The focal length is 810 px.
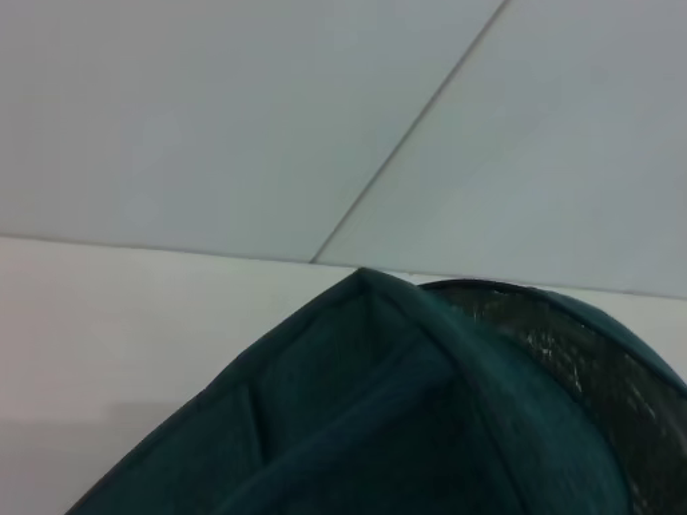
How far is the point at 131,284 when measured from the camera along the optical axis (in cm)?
42.8

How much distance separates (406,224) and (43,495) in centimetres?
28.1

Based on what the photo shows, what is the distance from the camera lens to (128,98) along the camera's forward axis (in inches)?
14.45

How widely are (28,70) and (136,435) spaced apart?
162 millimetres

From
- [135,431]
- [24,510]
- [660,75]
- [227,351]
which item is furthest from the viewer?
[660,75]

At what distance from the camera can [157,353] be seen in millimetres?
405

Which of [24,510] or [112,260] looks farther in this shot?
[112,260]

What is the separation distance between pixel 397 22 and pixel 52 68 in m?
0.157

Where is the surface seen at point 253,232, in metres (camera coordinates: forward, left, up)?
(0.472, 0.052, 0.015)

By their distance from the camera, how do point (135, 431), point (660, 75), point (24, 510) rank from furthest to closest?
point (660, 75), point (135, 431), point (24, 510)

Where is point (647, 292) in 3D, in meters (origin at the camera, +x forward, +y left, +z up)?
(0.782, -0.293, -0.034)

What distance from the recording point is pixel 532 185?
0.550 meters

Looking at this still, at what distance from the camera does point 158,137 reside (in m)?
0.390

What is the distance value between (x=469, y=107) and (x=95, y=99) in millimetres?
205

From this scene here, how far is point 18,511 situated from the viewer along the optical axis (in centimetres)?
31.4

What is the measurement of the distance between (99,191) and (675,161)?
16.49 inches

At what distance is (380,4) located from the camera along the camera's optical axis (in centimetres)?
37.8

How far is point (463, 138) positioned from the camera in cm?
47.9

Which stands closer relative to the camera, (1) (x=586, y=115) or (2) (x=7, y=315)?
(2) (x=7, y=315)

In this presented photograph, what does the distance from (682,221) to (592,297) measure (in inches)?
3.89

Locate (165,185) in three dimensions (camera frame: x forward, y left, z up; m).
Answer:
(0.417, 0.090, 0.037)

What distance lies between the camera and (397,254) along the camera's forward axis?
0.551 m
